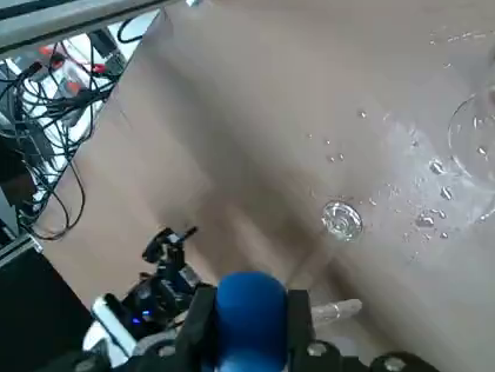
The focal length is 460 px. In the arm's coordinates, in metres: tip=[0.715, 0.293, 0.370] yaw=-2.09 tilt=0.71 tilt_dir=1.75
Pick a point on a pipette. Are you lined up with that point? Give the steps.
Pipette: at (252, 325)
Where the gripper would land if lowered straight down: (490, 34)
Gap right in the picture ≈ 0.011 m, ignoring height (the point only appears left of the landing spot because of the viewpoint)
Gap up in the picture ≈ 0.017 m, ignoring height (the point only appears below the landing spot because of the viewpoint)
Picture right, in the arm's axes = (cos(yaw), sin(yaw)) = (cos(-2.09), sin(-2.09)) = (-0.496, -0.868)
Picture up, in the arm's axes = (-sin(yaw), cos(yaw)) = (0.868, -0.496)
Move = gap right × picture right + gap up × picture up = 0.011 × (-0.496, -0.868) + 0.017 × (0.868, -0.496) = (0.009, -0.018) m
New position = tip + move = (0.715, 0.293) + (0.009, -0.018) = (0.724, 0.275) m
Length of the move = √(0.009² + (-0.018)²) = 0.02012 m
Lined up (within 0.02 m)? 0.02012 ≥ 0.02, so no
